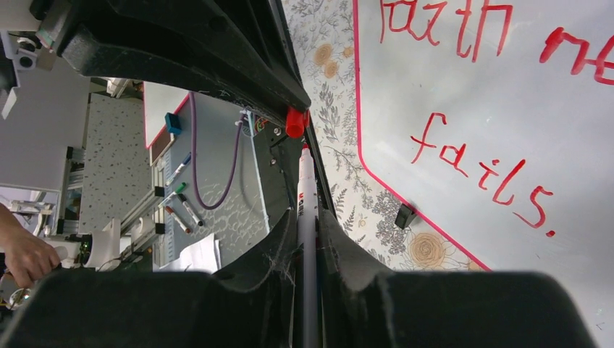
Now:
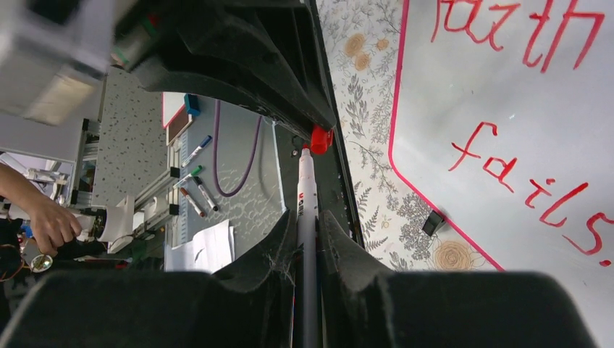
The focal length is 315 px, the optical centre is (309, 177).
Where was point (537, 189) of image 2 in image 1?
[486, 171]
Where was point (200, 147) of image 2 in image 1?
[183, 164]
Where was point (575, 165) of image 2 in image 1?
[512, 144]
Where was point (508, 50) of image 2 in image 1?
[443, 44]
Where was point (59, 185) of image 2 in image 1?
[44, 215]
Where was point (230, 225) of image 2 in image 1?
[215, 238]
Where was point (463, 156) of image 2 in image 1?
[421, 148]
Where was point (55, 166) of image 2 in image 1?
[40, 196]
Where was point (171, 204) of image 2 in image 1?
[157, 223]
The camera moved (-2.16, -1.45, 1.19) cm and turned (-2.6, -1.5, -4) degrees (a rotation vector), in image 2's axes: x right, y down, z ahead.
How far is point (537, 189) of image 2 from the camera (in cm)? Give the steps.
Same point in image 1: (486, 171)
Lens distortion: small
With the camera's turn undone = (486, 171) rotated by (2.6, 1.5, 4) degrees = (498, 169)
Disparity in x = 498 − 537 = -39 px
Pixels from centre = 498 − 309 = 189 px
Depth = (focal length × move right − pixels from centre × move ahead) / disparity = (315 × (-2.16) − 189 × 1.19) / (-39) = (-680.4 − 224.91) / (-39) = -905.31 / (-39) = 23.2 cm
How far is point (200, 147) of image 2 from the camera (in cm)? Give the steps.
Same point in image 1: (183, 164)
Lens distortion: small
With the camera's turn undone = (183, 164) rotated by (2.6, 1.5, 4) degrees = (194, 141)
Disparity in x = 194 − 200 = -6 px, too small to triangulate
Depth by eye ≈ 78.7 cm
